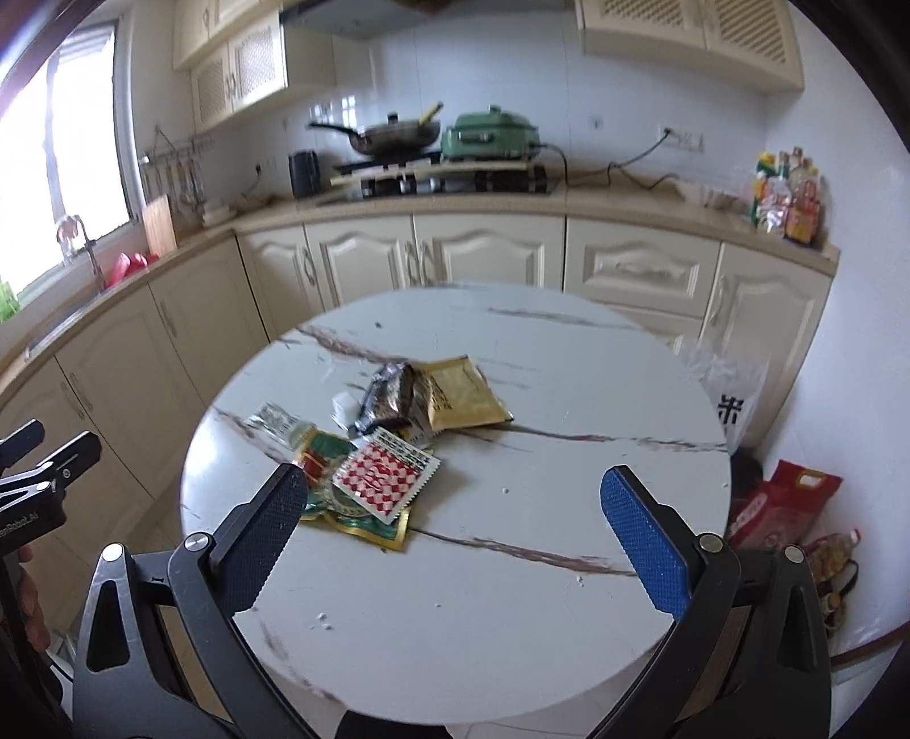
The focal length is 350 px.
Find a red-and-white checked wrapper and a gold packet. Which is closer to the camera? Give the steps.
Red-and-white checked wrapper: at (384, 476), depth ~ 25.9 cm
Gold packet: at (453, 388), depth ~ 33.3 cm
Compare the depths: 25.9 < 33.3
Answer: red-and-white checked wrapper
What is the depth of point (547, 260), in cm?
84.0
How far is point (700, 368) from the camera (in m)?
0.779
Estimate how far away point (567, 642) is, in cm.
15.4
